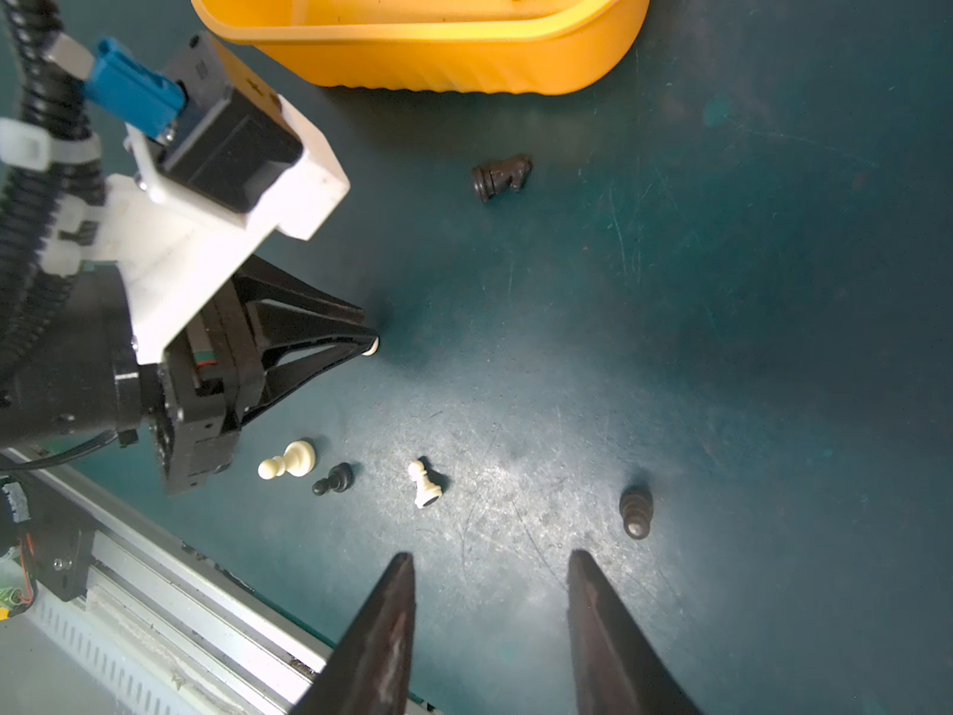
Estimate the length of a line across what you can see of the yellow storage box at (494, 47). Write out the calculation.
Physical span ~ 19.1 cm
Edges: (257, 47), (629, 47)
Apparent span = 629 - 257 = 372 px
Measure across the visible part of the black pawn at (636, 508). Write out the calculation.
Physical span ~ 2.7 cm
Edges: (636, 486), (636, 539)
Apparent span = 539 - 486 = 53 px
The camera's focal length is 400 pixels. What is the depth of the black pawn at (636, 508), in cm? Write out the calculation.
Depth = focal length * physical span / apparent span = 400 * 2.7 / 53 = 20.4 cm
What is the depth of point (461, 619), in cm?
23.7
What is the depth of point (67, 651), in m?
0.35
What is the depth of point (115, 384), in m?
0.14
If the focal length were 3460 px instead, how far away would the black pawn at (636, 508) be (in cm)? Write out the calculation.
Depth = focal length * physical span / apparent span = 3460 * 2.7 / 53 = 176.3 cm
